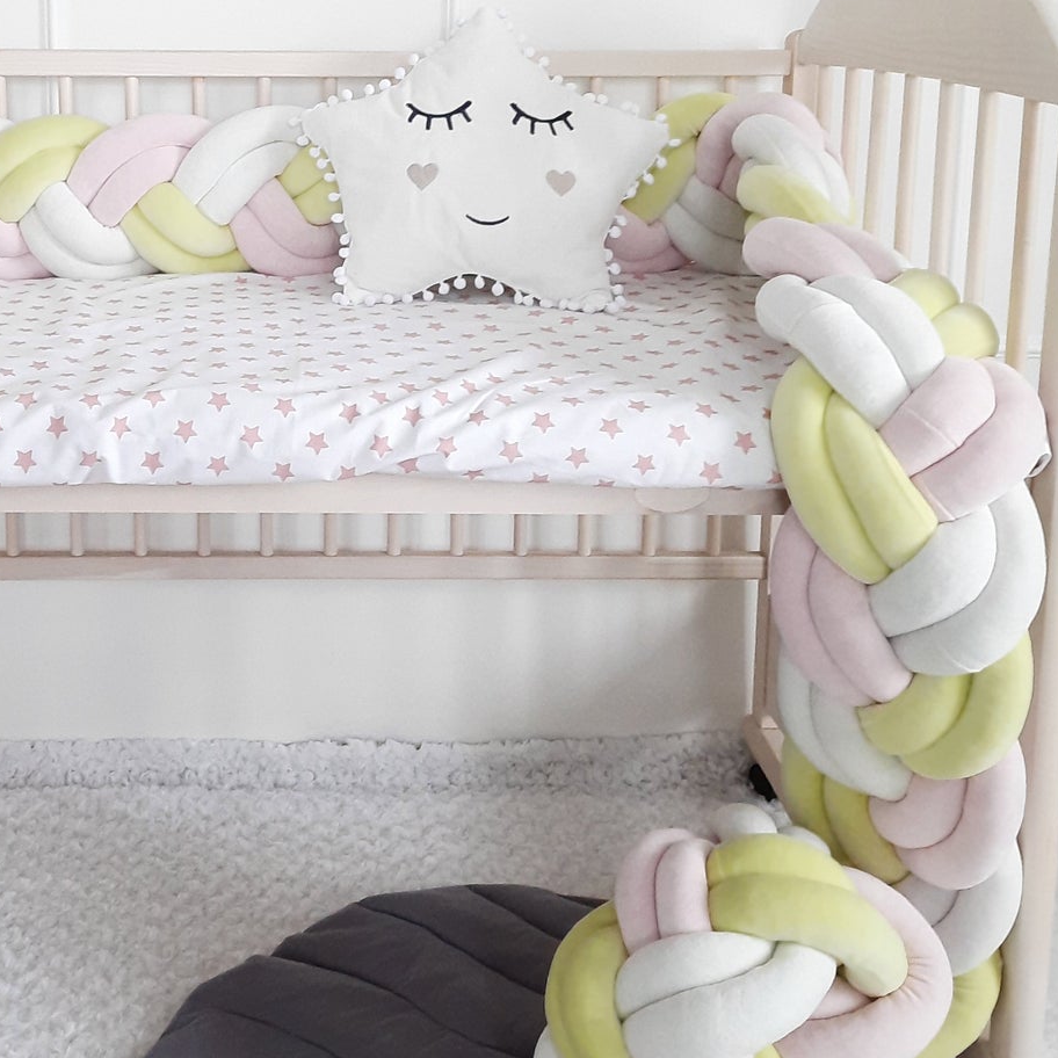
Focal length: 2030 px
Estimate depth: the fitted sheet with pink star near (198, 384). 183.5 centimetres
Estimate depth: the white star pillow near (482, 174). 217.2 centimetres
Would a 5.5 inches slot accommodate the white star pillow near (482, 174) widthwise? No
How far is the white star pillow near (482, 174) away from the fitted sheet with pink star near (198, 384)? 49.1 centimetres
